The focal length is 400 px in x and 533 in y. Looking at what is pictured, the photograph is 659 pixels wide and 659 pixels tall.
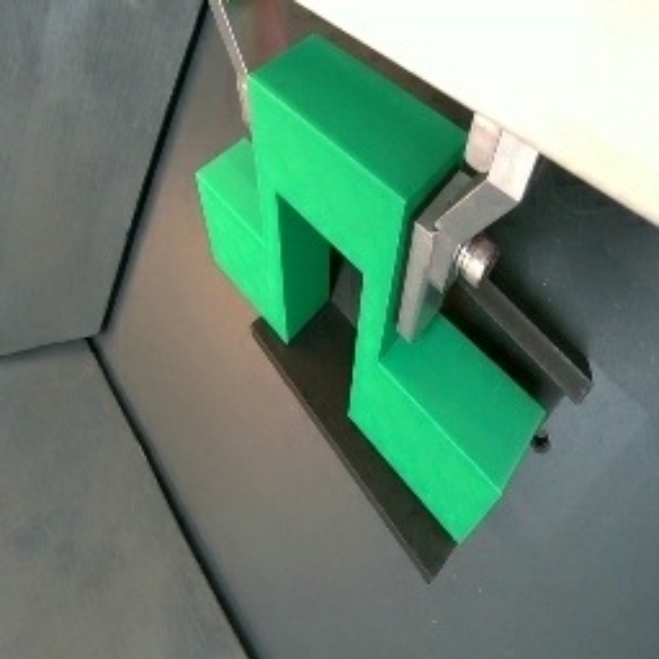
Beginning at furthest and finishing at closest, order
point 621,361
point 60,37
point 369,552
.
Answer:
1. point 60,37
2. point 369,552
3. point 621,361

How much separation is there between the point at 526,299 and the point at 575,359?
42mm

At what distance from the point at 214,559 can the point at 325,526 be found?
3.94 inches

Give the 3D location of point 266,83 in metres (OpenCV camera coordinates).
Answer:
(-0.017, -0.056, 0.121)

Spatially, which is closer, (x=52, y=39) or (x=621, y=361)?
(x=621, y=361)

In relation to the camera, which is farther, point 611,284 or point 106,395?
point 106,395

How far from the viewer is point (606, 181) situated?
6.6cm

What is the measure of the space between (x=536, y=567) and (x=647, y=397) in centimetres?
6.9

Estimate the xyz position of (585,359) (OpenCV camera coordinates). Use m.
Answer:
(0.100, 0.009, 0.151)

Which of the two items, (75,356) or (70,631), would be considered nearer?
(70,631)

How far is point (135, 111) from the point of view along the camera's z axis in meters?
0.275

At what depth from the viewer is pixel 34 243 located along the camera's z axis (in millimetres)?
304

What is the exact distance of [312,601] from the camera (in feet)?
0.779

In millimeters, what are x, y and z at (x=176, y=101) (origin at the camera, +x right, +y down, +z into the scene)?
(-104, -122, 285)

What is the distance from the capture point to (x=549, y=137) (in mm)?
69

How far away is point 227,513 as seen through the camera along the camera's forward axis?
0.272 meters

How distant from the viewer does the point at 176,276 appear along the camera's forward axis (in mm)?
289

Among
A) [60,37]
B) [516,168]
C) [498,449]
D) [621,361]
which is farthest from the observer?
[60,37]

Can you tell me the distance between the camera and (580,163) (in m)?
0.068

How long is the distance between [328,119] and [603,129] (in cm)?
7.0

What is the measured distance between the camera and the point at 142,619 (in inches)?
10.47

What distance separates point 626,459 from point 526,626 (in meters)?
0.070

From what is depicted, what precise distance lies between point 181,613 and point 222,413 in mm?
105
